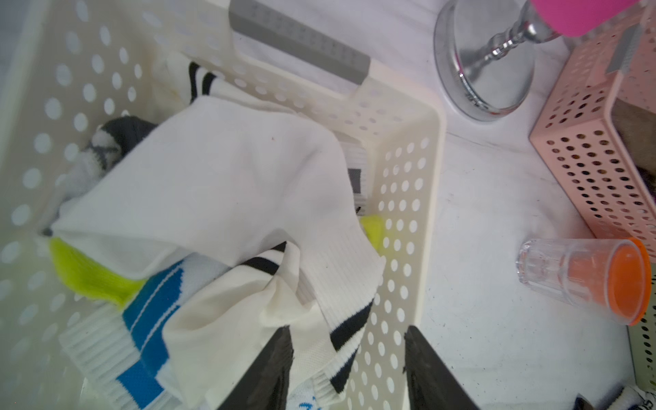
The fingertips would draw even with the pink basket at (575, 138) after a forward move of 0.217 metres.
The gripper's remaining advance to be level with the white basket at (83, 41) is 0.063 metres.
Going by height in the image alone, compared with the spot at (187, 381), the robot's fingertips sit higher.
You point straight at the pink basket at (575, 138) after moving 0.283 metres to the right and 0.031 metres up.
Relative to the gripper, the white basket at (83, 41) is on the left.
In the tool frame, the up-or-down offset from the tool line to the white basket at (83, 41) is 0.103 metres up.
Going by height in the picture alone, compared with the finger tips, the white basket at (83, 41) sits higher.
